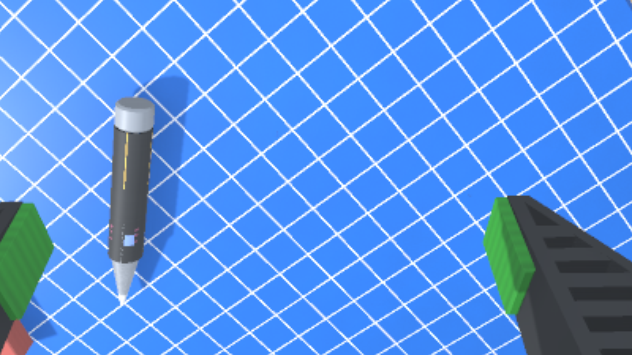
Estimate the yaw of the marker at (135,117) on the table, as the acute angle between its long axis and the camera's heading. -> 12°
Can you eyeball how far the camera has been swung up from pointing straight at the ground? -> 27°
